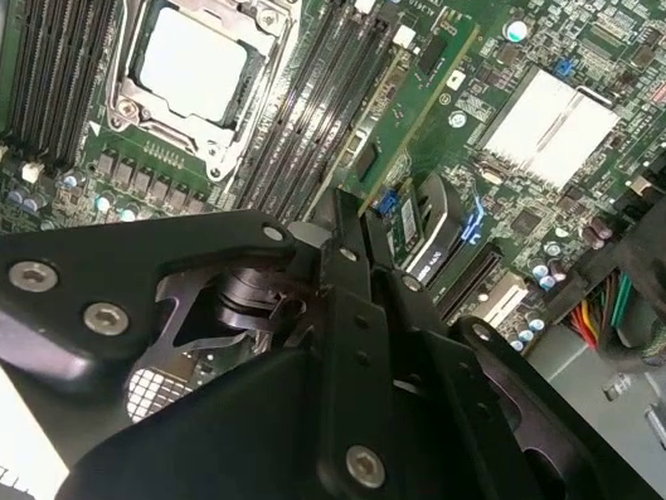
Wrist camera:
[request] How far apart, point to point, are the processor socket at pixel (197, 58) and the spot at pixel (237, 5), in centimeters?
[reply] 3.0 centimeters
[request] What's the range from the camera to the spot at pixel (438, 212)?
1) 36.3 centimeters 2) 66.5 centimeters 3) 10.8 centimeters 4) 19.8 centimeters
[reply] 4
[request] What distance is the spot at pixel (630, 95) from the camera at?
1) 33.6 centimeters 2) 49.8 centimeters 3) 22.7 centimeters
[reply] 3
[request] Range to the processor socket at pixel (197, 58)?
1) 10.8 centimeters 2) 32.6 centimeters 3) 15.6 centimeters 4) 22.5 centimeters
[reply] 4
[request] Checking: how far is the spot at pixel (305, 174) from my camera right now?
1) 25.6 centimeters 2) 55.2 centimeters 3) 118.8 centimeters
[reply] 1
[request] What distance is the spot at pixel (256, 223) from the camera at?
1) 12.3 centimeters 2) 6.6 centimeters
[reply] 1
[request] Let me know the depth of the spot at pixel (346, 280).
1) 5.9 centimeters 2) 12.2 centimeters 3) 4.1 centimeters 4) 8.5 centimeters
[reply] 2
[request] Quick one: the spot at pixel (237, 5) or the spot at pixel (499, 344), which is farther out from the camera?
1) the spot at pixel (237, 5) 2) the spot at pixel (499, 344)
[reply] 1
